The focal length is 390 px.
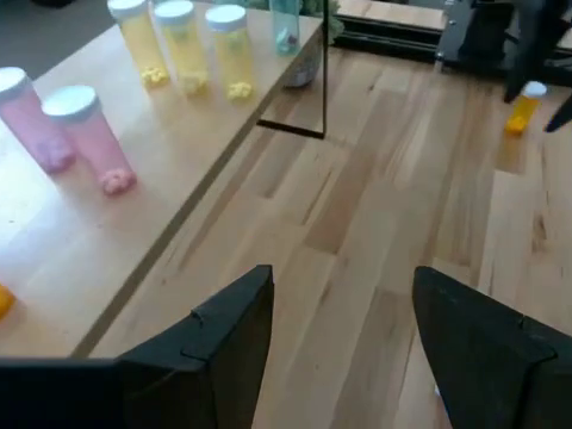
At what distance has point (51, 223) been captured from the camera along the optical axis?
235mm

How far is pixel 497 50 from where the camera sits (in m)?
0.53

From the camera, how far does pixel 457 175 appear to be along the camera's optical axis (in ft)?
1.40

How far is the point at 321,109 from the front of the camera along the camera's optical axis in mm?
525

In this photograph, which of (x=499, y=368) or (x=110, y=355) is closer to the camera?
(x=499, y=368)

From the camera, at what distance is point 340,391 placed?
29.6cm

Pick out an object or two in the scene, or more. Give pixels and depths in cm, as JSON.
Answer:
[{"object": "orange bottle", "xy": [524, 107], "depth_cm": 43.6}]

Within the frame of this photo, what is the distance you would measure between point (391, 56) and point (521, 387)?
61.6 cm

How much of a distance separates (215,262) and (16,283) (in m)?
0.19

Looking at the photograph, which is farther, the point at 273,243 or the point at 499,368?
the point at 273,243

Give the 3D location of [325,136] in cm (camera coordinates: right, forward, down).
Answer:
(5.2, 48.9, -9.9)

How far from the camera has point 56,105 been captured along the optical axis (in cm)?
20.3

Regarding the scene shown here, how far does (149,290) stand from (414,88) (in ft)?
1.42

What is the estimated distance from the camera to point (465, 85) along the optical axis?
1.753 feet

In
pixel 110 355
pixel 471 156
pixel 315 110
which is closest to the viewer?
pixel 110 355

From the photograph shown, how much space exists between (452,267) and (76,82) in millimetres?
369

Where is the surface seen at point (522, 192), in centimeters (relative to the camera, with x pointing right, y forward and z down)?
(26.0, 40.3, -2.4)

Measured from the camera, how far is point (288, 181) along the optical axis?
444mm
